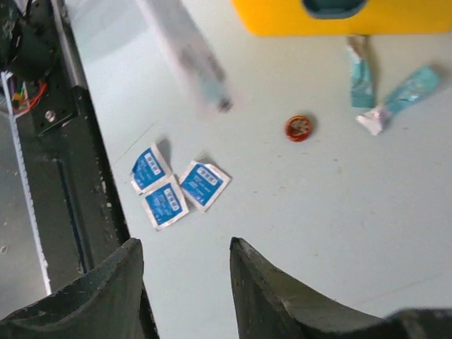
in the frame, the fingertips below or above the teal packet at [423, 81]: below
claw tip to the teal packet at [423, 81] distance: 11.7 in
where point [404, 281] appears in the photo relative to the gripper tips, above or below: below
